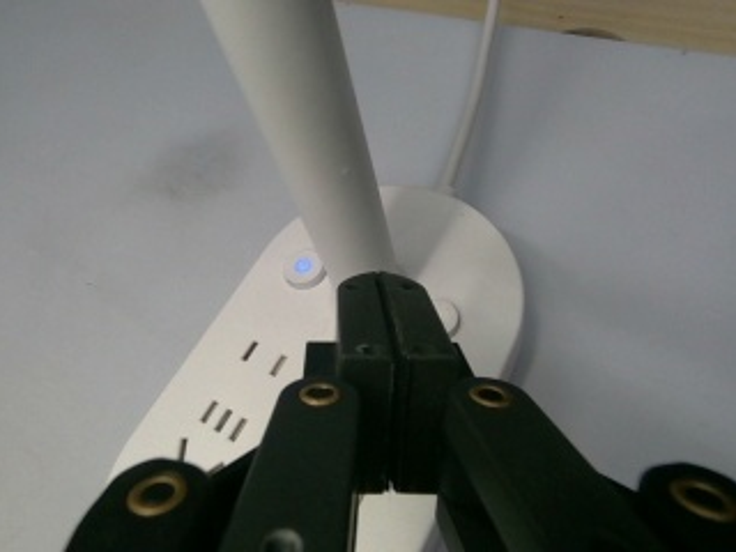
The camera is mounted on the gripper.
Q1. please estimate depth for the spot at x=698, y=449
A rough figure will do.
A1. 0.16 m

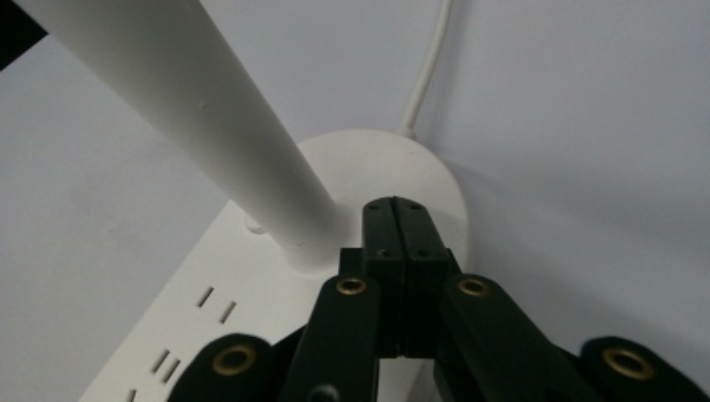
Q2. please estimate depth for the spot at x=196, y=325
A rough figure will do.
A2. 0.12 m

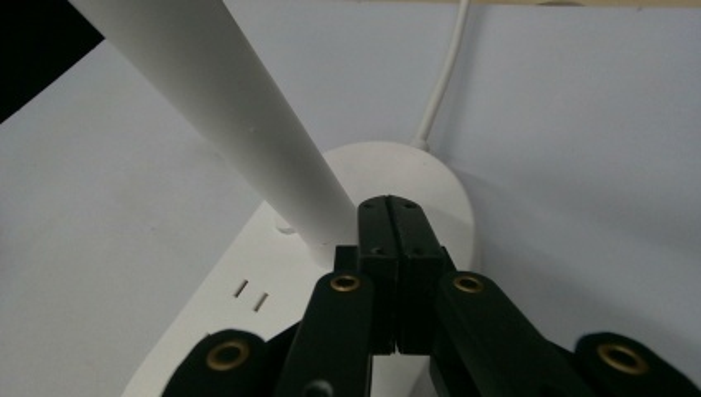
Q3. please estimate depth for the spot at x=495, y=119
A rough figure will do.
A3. 0.18 m

